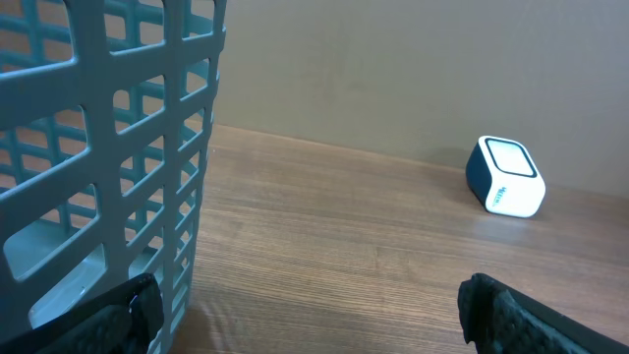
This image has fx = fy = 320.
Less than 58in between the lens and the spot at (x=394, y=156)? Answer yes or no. Yes
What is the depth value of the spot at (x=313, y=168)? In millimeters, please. 529mm
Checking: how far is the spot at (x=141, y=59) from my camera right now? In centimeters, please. 11.0cm
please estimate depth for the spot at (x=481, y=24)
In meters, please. 0.509m
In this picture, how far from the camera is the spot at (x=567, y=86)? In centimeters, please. 54.4cm
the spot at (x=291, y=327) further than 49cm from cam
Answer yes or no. No
